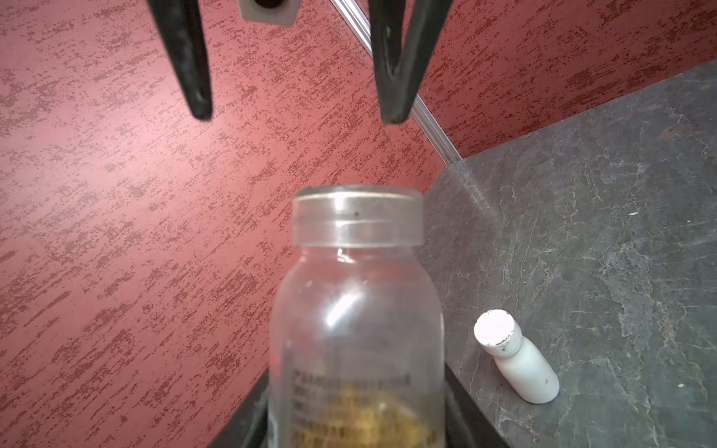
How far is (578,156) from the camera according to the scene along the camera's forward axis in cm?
38.2

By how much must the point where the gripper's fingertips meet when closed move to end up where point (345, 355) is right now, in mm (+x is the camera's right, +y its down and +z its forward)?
(-1, -23, -38)

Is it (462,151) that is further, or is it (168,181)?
(462,151)

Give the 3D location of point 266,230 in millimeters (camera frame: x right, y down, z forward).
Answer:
(-192, 16, 540)

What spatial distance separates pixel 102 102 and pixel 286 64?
1.147 feet

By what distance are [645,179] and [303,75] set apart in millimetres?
625

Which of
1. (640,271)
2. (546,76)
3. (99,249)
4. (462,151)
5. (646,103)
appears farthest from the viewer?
(462,151)

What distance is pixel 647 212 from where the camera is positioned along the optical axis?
253 mm

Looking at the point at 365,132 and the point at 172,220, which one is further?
the point at 365,132

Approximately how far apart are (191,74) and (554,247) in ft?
1.214

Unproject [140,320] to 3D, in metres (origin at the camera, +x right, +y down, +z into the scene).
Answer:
(-0.374, 0.160, 0.438)

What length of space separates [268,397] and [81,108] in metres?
0.605

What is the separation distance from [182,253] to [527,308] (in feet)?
1.794

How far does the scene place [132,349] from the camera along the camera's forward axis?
16.97 inches

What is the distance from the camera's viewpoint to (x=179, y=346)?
460 mm

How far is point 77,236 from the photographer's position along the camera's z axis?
16.13 inches

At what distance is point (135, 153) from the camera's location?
450 millimetres

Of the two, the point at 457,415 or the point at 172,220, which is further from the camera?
the point at 172,220

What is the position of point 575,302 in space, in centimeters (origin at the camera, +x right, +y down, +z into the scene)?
(21.0, 7.2, 24.1)

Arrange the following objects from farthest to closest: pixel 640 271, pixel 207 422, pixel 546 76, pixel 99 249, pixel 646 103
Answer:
pixel 546 76 → pixel 207 422 → pixel 99 249 → pixel 646 103 → pixel 640 271

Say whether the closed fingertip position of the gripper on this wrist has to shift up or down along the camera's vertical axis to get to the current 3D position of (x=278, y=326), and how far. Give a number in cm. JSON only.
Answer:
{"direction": "up", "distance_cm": 2.5}

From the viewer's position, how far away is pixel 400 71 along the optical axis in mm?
85

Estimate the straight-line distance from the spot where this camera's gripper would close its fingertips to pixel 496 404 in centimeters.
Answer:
21.0

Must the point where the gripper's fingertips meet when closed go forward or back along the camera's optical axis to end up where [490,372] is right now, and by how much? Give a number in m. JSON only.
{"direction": "forward", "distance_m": 0.156}

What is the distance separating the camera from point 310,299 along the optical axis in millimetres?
63

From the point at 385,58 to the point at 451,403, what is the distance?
10.7 cm

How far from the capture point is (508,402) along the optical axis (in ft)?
0.726
